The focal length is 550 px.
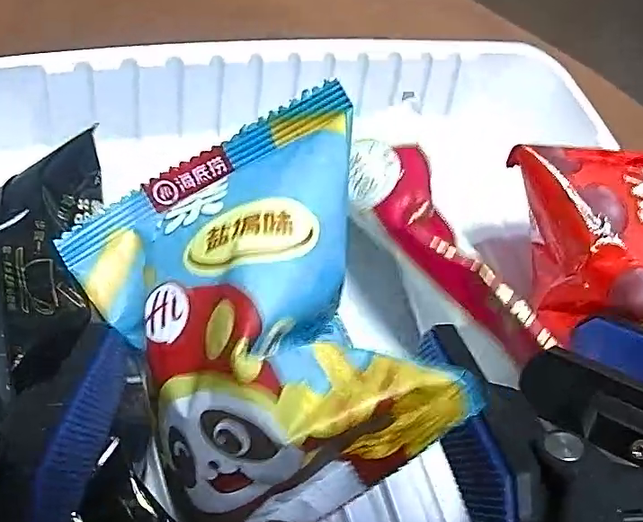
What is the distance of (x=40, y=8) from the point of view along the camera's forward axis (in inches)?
6.29

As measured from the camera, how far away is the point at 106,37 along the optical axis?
0.162 m

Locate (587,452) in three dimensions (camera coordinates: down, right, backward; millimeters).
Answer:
(29, 39, -72)

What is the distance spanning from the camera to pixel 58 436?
6.9 cm

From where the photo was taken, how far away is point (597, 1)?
153.7 centimetres

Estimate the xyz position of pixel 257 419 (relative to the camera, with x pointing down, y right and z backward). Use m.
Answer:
(0.025, -0.009, -0.083)

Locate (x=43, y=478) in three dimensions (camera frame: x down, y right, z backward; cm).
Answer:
(3.0, -3.6, -6.4)

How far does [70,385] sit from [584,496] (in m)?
0.075

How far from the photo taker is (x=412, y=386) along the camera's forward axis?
3.09 inches

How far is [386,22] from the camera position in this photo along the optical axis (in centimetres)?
21.3

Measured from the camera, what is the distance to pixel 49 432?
6.9 centimetres

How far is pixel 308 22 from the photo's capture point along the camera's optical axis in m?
0.199

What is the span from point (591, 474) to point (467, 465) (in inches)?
0.86

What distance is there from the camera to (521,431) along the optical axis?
7.8 cm
